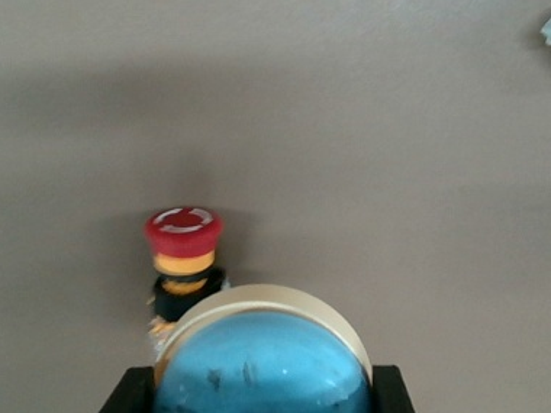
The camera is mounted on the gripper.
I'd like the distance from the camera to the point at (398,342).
328 mm.
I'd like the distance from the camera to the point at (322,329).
142 mm.
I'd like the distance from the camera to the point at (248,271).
315 mm.
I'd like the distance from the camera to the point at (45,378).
336 mm.
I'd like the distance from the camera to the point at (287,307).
148 mm.
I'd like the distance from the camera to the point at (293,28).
275 mm.
